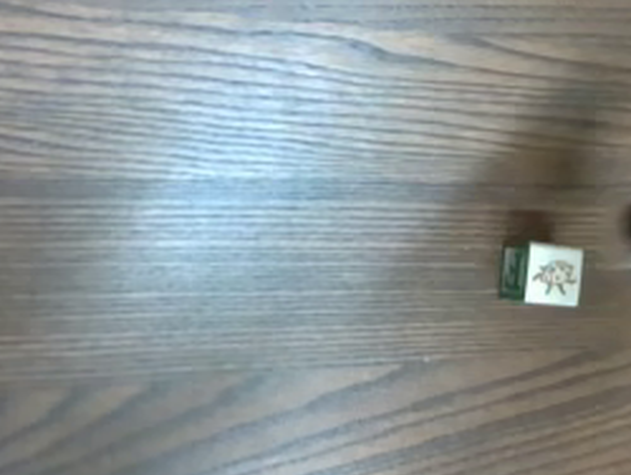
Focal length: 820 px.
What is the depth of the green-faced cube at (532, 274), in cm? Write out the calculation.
True size ~ 4.1 cm
Edges: (501, 274), (581, 274)
Size in pixels = 581 - 501 = 80 px
Distance = focal length * true size / size in pixels = 820 * 4.1 / 80 = 42.0 cm
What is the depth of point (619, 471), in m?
0.468
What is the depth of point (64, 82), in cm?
34.5
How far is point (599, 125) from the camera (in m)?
0.443
